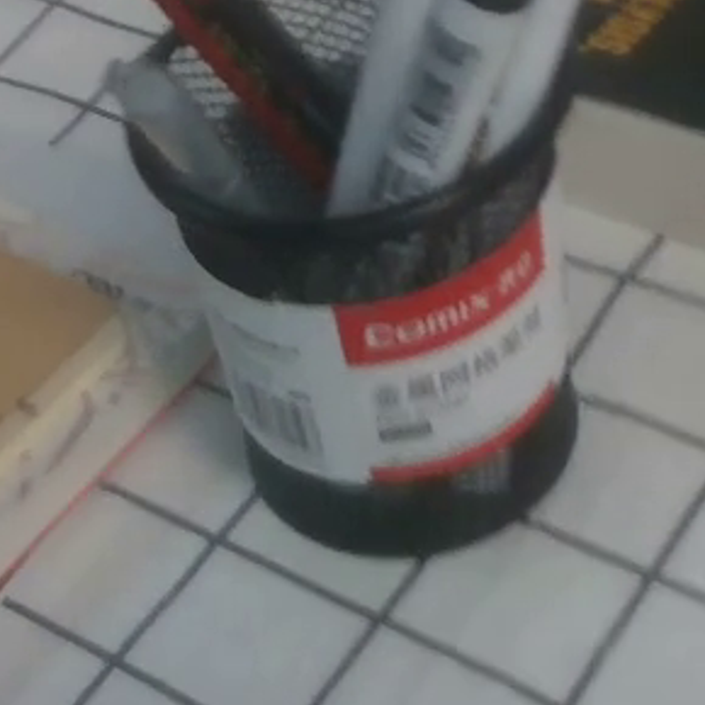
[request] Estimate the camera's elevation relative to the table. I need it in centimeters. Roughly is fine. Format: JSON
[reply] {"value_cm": 27}
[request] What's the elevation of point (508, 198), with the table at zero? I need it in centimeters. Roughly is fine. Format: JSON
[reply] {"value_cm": 8}
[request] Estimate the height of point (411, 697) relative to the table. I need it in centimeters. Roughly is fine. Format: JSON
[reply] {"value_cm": 0}
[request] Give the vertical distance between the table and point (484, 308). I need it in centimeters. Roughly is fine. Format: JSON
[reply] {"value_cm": 6}
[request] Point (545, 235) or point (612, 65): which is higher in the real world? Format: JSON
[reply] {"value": "point (545, 235)"}
